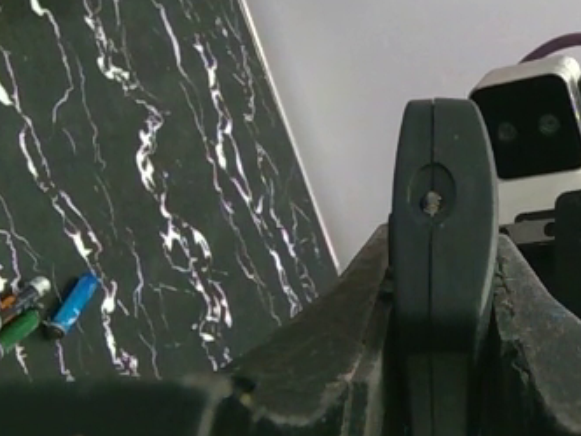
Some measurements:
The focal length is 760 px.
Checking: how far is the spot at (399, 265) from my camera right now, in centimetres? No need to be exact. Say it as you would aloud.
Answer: ten centimetres
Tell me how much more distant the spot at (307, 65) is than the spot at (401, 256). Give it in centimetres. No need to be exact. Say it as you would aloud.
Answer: seventy-three centimetres
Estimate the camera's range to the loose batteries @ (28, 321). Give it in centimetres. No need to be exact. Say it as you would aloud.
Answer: forty-two centimetres
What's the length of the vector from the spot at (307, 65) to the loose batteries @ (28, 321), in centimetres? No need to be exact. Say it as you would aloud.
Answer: forty-eight centimetres
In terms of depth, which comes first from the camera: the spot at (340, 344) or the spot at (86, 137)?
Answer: the spot at (340, 344)
